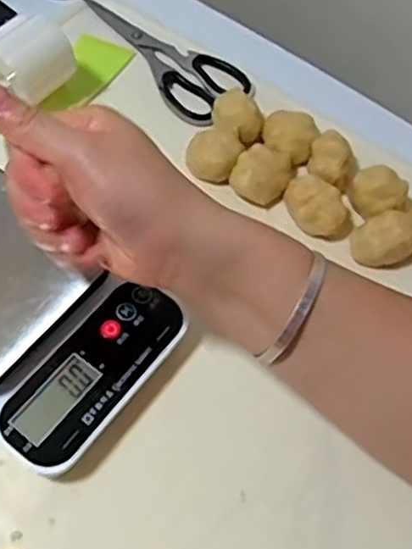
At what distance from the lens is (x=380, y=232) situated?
439mm

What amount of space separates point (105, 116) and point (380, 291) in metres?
0.162

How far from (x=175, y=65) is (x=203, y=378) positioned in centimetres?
27.4

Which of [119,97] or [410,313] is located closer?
[410,313]

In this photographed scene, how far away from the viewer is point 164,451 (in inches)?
14.90

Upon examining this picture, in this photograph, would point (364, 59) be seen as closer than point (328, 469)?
No

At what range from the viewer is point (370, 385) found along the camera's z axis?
335mm

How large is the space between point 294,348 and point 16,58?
280mm

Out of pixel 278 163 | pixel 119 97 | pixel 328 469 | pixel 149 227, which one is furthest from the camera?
pixel 119 97

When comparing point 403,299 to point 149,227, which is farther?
point 403,299

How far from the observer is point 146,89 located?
1.713 ft

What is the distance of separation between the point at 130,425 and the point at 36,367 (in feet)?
0.203

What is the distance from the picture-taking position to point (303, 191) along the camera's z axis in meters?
0.460

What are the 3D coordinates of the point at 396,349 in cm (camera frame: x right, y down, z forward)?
(8.9, 3.5, 33.4)

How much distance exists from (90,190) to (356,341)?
5.73 inches

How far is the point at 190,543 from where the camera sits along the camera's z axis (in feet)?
1.183

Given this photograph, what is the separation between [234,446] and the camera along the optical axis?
0.384 metres

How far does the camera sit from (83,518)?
36.0cm

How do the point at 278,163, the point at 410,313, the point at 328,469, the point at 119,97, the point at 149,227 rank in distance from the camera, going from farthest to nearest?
the point at 119,97, the point at 278,163, the point at 328,469, the point at 410,313, the point at 149,227

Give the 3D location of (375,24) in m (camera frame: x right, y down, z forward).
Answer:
(0.178, -0.267, 0.734)

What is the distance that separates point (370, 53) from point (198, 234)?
0.536m

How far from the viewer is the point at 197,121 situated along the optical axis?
514 mm

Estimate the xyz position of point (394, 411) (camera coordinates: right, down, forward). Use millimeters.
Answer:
(89, 65, 337)
